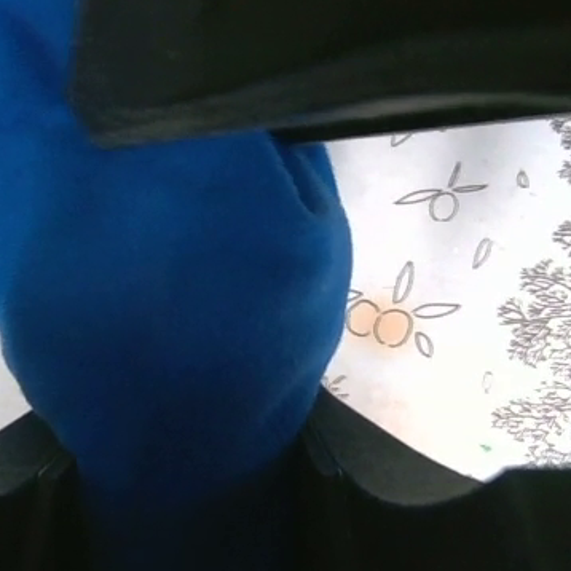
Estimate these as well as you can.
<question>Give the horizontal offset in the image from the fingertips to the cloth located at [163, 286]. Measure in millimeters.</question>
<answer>left by 4 mm</answer>
